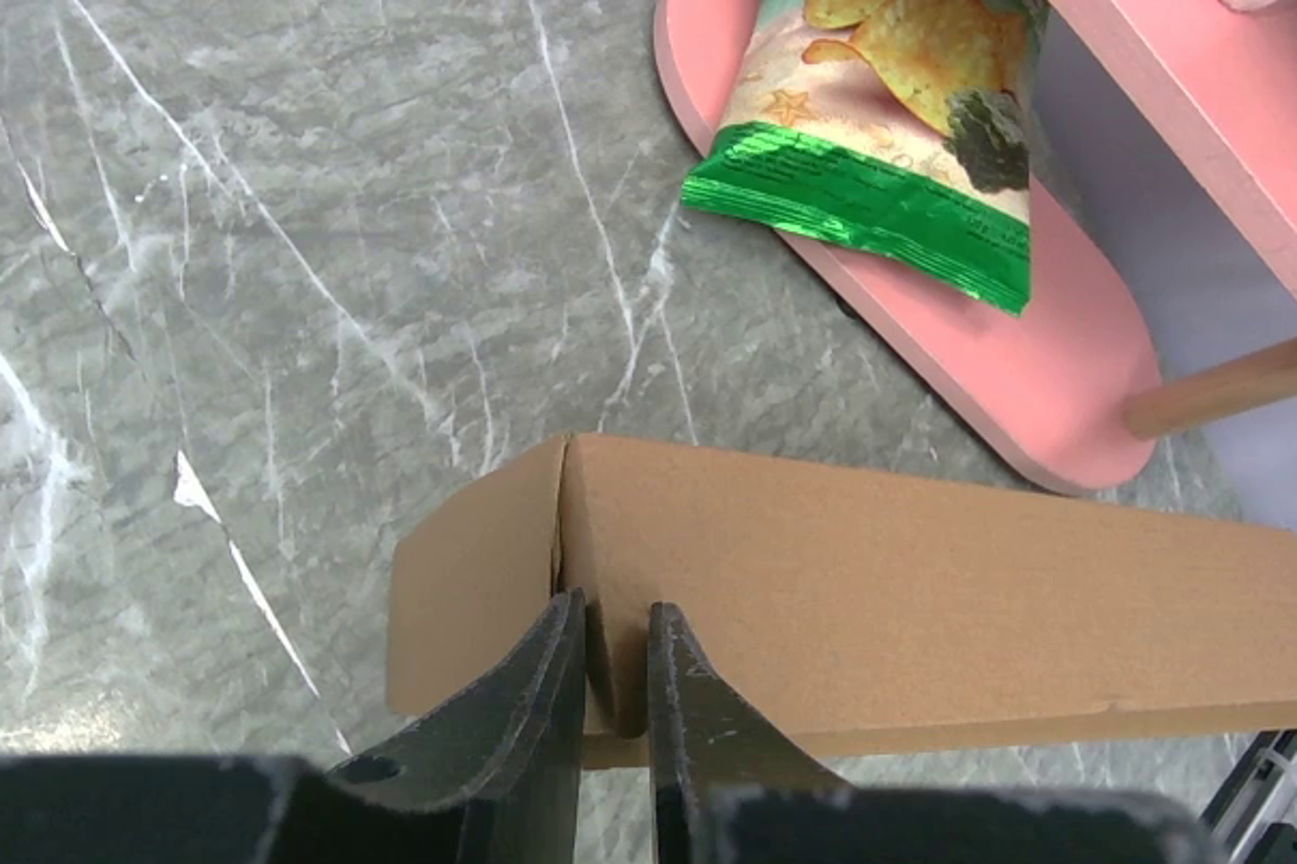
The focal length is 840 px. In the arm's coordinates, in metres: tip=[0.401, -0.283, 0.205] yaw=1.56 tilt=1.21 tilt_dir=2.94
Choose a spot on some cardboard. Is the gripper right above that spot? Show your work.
Cardboard: pixel (892, 612)
Where the gripper would land: (619, 619)
Error right in the picture ≈ 0.062 m
Error up in the picture ≈ 0.007 m
Picture right, in the arm's axes = (cos(yaw), sin(yaw)) = (cos(1.56), sin(1.56)) = (0.011, 1.000)
Picture up, in the arm's axes = (-sin(yaw), cos(yaw)) = (-1.000, 0.011)
Move = error right × picture right + error up × picture up = 0.062 × (0.011, 1.000) + 0.007 × (-1.000, 0.011) = (-0.006, 0.062) m
Goal = tip + move = (0.401, -0.283) + (-0.006, 0.062) = (0.395, -0.221) m
Length of the move = √((-0.006)² + 0.062²) = 0.062 m
Lined up (within 0.02 m)? 0.062 ≥ 0.02, so no
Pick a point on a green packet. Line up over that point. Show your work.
Green packet: pixel (873, 133)
Where the gripper would land: (619, 619)
Error right in the picture ≈ 0.160 m
Error up in the picture ≈ 0.245 m
Picture right, in the arm's axes = (cos(yaw), sin(yaw)) = (cos(1.56), sin(1.56)) = (0.011, 1.000)
Picture up, in the arm's axes = (-sin(yaw), cos(yaw)) = (-1.000, 0.011)
Move = error right × picture right + error up × picture up = 0.160 × (0.011, 1.000) + 0.245 × (-1.000, 0.011) = (-0.243, 0.163) m
Goal = tip + move = (0.401, -0.283) + (-0.243, 0.163) = (0.158, -0.120) m
Length of the move = √((-0.243)² + 0.163²) = 0.293 m
Lined up before the move (within 0.02 m)? 0.293 ≥ 0.02, so no
